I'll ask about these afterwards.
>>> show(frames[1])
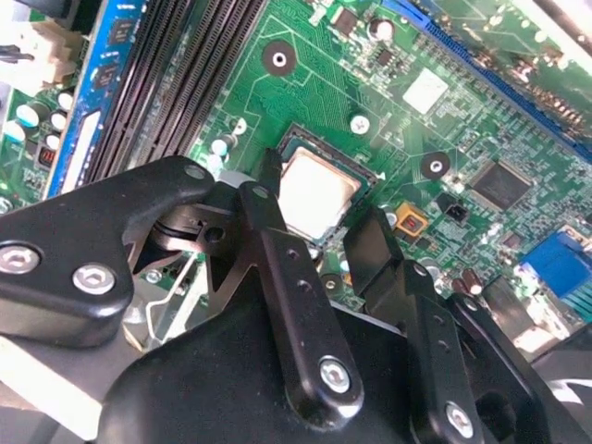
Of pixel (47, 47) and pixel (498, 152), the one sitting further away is pixel (498, 152).
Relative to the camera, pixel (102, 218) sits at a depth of 75 millimeters.
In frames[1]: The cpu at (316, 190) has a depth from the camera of 149 millimeters.
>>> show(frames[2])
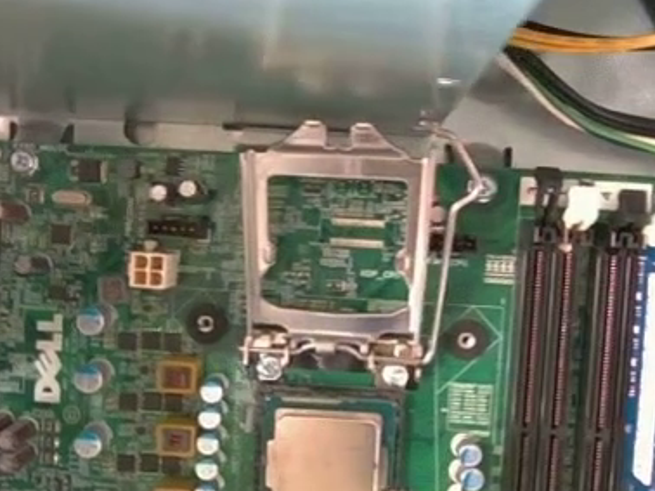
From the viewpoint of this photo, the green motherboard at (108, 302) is 194 millimeters away.
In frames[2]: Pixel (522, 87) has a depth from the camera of 201 millimeters.
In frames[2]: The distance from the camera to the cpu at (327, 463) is 191 millimeters.
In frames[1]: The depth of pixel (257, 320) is 74 millimeters.
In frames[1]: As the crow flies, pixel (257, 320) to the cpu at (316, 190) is 83 millimeters.
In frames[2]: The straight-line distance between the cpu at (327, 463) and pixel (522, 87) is 122 millimeters.
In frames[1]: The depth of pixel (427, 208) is 160 millimeters.
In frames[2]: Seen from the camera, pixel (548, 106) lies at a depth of 186 millimeters.
